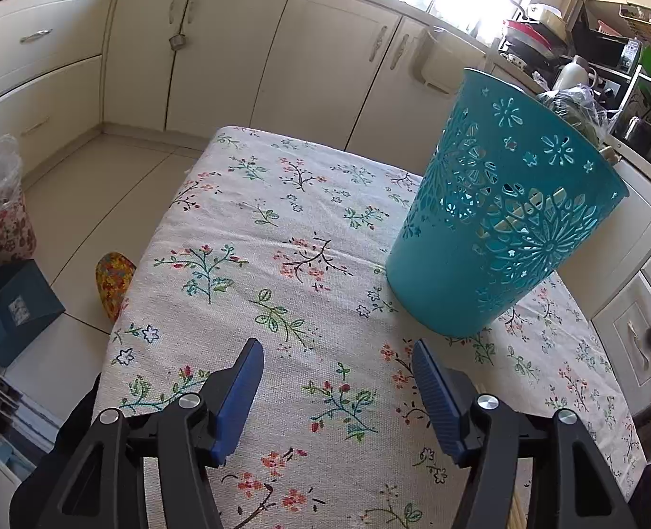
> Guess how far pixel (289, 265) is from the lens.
The depth is 19.3 cm.
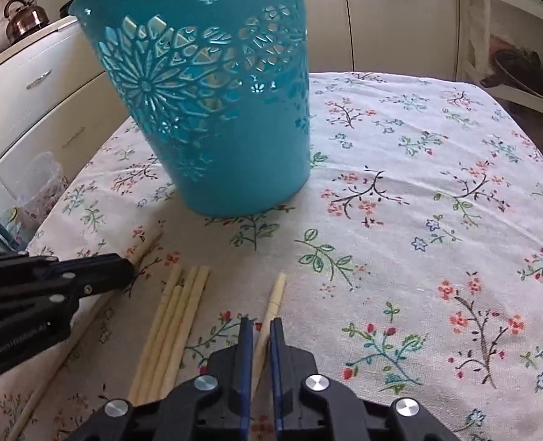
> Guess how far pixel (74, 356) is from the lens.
The depth is 12.9 cm.
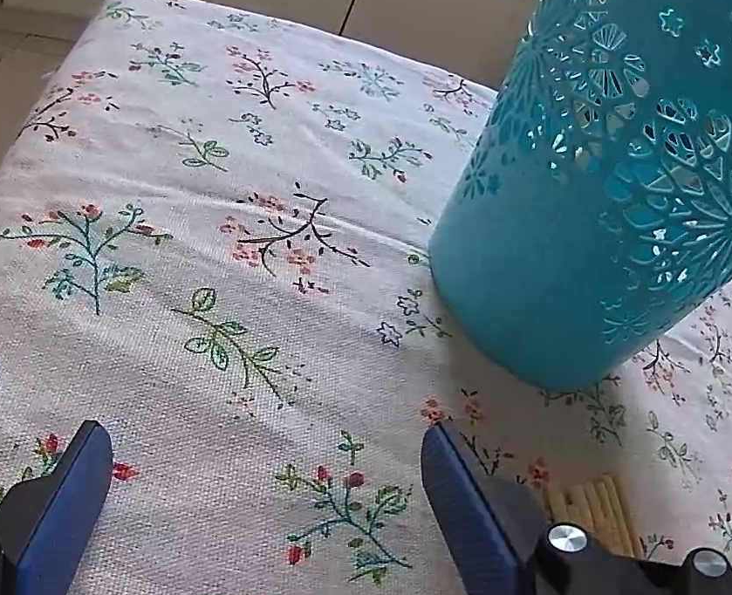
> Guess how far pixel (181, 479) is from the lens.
The depth is 12.0 cm.
